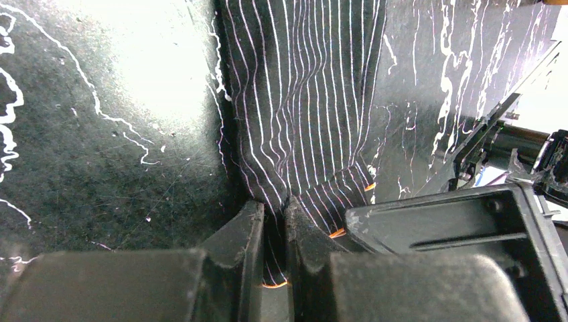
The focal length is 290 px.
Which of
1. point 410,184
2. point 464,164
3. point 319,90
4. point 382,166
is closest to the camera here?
point 319,90

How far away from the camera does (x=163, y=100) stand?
4.05 inches

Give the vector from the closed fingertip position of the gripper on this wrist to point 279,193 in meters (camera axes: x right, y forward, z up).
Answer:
(0.003, -0.007, 0.003)

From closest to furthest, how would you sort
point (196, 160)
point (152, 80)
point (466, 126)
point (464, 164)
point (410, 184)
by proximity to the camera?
point (152, 80) < point (196, 160) < point (410, 184) < point (466, 126) < point (464, 164)

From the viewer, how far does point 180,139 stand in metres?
0.11

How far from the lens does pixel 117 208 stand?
105mm

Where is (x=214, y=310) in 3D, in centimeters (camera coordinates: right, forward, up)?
(-1.1, 4.9, -2.5)

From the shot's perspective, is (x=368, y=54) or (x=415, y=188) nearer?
(x=368, y=54)

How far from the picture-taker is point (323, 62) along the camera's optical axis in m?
0.14

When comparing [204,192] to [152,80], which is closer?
[152,80]

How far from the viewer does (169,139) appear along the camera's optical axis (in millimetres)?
109

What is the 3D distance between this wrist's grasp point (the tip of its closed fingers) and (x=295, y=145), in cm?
2.9

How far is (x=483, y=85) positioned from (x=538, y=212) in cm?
26.1

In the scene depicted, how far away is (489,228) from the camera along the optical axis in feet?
0.45

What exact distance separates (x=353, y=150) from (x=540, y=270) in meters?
0.11

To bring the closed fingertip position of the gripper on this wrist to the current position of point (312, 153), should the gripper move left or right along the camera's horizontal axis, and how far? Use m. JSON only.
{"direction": "right", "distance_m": 0.021}

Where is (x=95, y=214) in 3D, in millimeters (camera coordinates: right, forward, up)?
(-64, 101, -18)

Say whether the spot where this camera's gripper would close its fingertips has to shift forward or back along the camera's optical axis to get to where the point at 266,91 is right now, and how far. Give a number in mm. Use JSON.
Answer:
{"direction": "back", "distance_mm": 25}

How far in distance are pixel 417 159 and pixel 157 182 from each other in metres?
0.24

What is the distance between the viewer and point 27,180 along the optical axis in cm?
8.5

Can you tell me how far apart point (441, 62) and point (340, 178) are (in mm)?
143

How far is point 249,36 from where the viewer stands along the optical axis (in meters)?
0.11

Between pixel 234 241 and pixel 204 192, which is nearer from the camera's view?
pixel 234 241

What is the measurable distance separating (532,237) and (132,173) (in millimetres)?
168

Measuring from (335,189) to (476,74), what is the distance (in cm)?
23.5

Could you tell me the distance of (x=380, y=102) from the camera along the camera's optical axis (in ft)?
0.65

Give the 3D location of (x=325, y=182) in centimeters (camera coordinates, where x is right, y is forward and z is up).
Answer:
(2.9, 17.9, -1.2)
